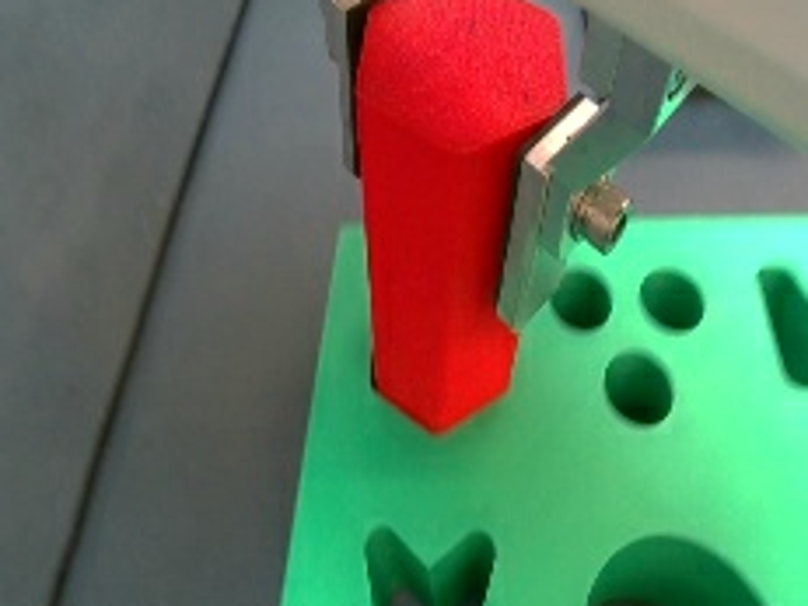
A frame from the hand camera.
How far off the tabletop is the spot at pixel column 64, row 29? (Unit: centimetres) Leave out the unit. 6.4
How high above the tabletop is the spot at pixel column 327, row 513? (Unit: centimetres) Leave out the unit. 4.8
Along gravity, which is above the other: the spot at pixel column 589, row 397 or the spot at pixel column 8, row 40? spot at pixel column 8, row 40
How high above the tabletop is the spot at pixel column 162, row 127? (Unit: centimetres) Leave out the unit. 1.9
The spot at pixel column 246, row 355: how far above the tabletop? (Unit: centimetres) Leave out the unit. 0.0
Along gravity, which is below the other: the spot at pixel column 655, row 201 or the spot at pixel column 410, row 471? spot at pixel column 655, row 201
